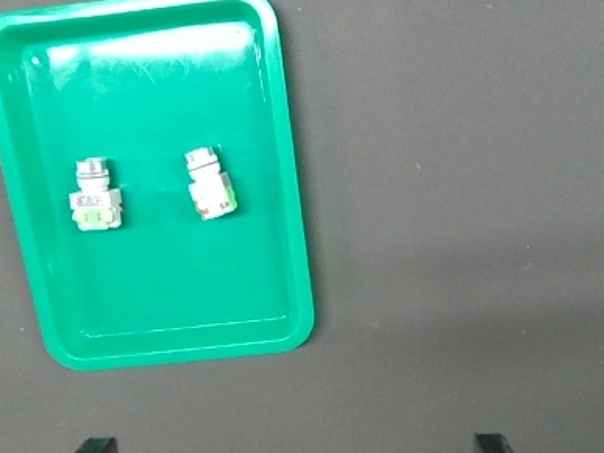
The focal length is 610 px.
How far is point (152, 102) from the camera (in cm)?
55.3
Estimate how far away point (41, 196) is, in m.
0.566
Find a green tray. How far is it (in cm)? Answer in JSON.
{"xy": [142, 80], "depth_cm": 54.9}
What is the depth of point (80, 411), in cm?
63.1
